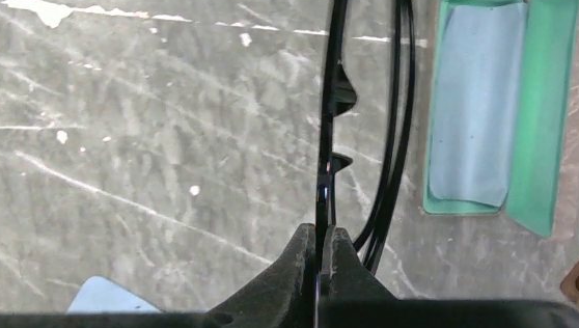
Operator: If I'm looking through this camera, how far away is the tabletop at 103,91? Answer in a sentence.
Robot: It's roughly 0.324 m from the lens.
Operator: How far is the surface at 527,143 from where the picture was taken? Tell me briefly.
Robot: Somewhere near 0.297 m.
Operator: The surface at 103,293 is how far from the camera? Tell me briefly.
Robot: Depth: 0.348 m.
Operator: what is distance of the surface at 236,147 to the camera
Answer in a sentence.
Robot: That's 0.331 m.
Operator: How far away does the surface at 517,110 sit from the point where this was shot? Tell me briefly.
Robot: About 0.305 m.
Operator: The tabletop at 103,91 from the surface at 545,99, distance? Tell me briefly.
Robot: ~0.296 m
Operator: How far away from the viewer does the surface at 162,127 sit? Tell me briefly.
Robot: Around 0.328 m.
